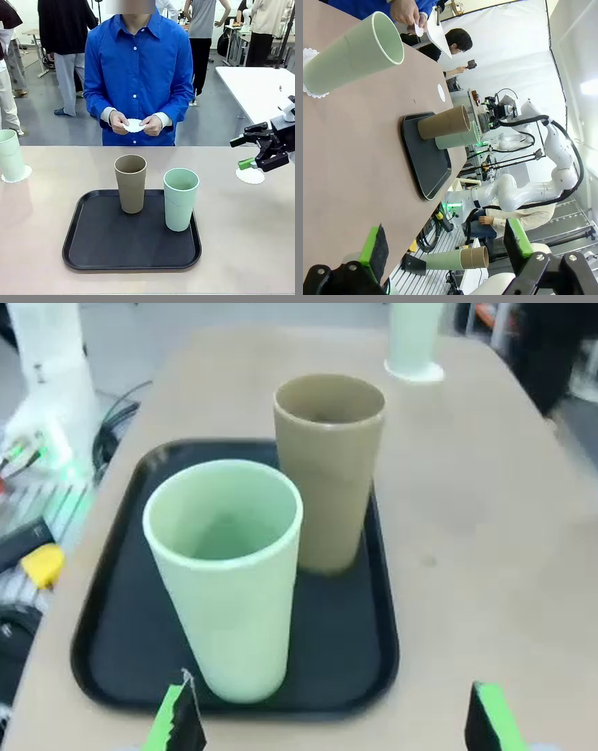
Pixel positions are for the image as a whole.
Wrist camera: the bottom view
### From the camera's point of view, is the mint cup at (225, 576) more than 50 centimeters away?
Nope

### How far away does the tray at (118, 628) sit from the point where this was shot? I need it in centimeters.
Its depth is about 39.6 centimeters.

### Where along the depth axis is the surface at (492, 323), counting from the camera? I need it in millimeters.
Roughly 2785 millimeters.

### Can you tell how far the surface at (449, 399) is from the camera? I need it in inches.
It's roughly 27.5 inches from the lens.

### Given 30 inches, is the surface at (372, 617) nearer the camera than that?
Yep

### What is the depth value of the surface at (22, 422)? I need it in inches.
About 29.3 inches.

